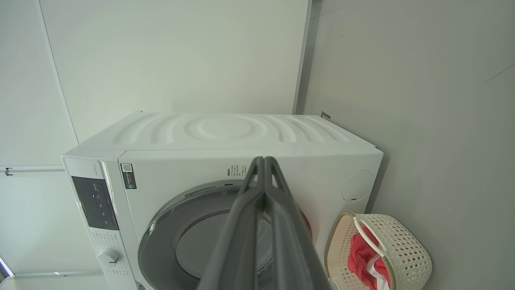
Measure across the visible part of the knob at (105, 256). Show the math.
Actual size ≈ 6.0 cm
Edges: (100, 251), (115, 264)
Size in pixels = √((115 − 100)² + (264 − 251)²) = 20 px
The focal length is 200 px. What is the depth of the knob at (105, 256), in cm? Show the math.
Depth = focal length × actual size ÷ size in pixels = 200 × 6.0 ÷ 20 = 60.0 cm
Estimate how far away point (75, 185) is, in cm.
51.0
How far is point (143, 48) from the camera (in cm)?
87.7
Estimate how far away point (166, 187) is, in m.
0.484
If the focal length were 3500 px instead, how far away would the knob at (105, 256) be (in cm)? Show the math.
Depth = focal length × actual size ÷ size in pixels = 3500 × 6.0 ÷ 20 = 1050.0 cm
